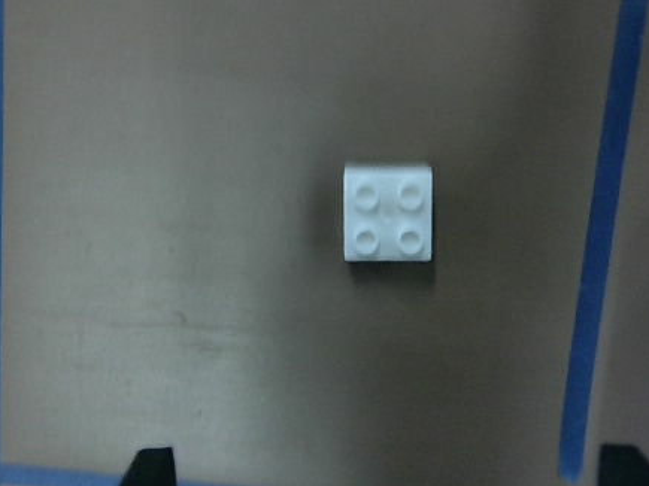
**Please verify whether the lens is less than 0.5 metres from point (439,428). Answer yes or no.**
yes

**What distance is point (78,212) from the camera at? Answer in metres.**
0.272 metres

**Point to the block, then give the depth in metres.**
(391,215), 0.257 metres

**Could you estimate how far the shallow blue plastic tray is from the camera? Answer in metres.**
shallow blue plastic tray not found

